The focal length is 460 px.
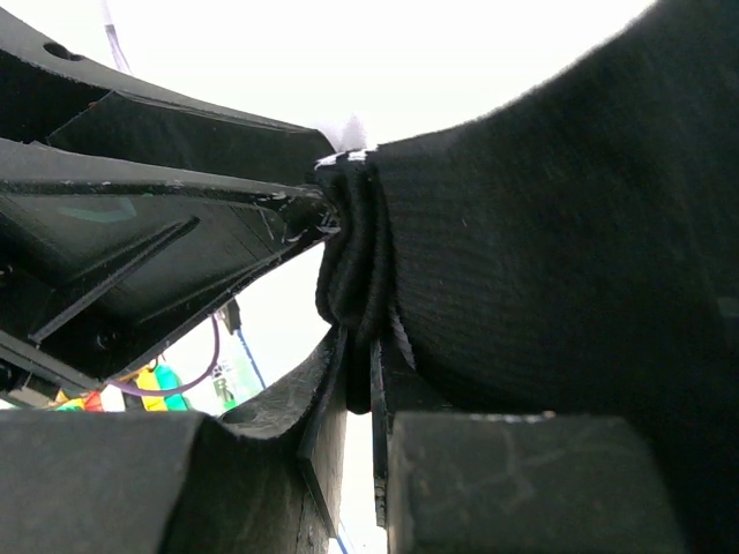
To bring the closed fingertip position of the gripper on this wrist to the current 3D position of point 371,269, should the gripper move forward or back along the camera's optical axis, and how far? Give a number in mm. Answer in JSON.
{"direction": "back", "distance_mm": 30}

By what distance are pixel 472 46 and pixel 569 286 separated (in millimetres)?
44

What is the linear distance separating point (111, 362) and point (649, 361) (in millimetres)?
131

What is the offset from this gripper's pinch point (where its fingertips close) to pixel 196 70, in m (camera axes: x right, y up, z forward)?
(-0.093, 0.129, 0.094)

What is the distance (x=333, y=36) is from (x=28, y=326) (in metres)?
0.105

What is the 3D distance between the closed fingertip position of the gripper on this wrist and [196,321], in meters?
0.051

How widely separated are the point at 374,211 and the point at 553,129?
0.179ft

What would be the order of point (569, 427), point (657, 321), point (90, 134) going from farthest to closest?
point (90, 134) → point (657, 321) → point (569, 427)

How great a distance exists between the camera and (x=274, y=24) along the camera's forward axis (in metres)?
0.141

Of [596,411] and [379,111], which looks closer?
[596,411]

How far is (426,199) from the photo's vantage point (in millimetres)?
96

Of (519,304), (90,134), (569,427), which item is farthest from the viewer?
(90,134)

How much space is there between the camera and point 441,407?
3.09 inches

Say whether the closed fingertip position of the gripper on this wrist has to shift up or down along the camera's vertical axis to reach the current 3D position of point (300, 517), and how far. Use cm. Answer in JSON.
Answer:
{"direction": "down", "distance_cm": 2.5}

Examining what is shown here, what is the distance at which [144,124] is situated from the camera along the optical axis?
0.128 m

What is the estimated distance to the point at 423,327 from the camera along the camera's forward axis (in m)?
0.107

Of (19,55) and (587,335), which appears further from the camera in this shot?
(19,55)

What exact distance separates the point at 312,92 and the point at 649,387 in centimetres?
11.5

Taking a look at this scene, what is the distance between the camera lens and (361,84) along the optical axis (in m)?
0.110

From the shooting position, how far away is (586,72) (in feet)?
0.197

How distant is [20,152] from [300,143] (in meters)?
0.069

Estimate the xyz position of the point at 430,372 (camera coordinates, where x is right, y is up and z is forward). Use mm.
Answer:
(12, -22, 103)

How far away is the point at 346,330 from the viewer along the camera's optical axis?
5.08 inches

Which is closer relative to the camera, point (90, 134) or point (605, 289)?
point (605, 289)

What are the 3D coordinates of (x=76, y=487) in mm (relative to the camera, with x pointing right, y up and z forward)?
(-21, -14, 30)

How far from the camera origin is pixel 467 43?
0.255 feet

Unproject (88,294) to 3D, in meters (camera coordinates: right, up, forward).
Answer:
(-0.073, -0.005, 0.112)
